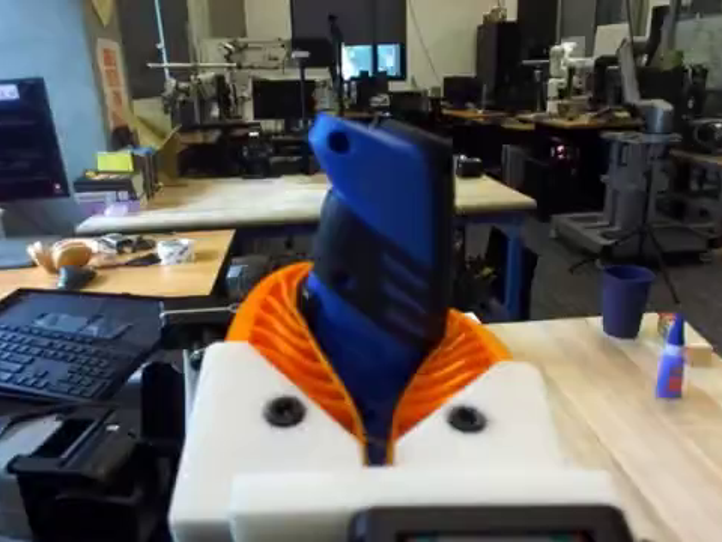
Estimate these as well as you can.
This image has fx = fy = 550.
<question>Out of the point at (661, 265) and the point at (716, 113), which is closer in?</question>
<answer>the point at (661, 265)</answer>
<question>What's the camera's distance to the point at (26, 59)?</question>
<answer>about 8.4 ft</answer>
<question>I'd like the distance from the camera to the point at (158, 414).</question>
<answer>about 1.0 ft</answer>
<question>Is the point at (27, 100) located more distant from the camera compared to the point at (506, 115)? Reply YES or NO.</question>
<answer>NO</answer>
